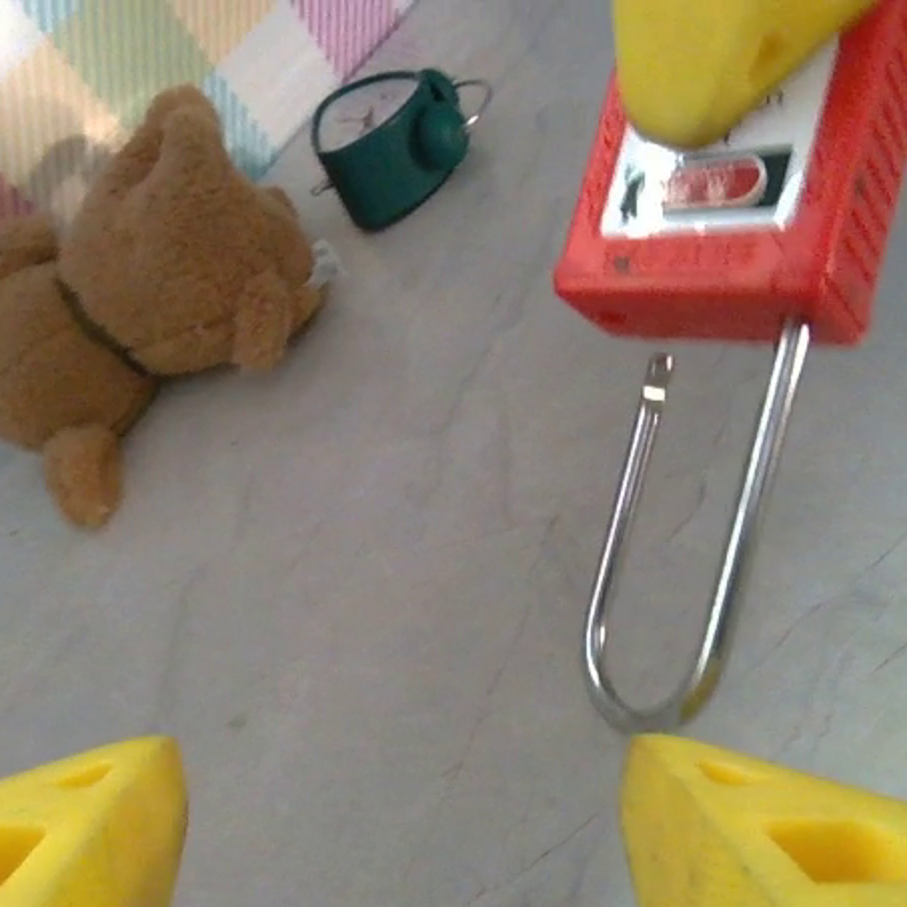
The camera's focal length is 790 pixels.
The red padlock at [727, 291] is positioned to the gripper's right.
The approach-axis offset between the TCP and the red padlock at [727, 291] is 1.2 inches.
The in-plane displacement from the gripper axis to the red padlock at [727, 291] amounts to 1.6 inches right and 2.0 inches up.
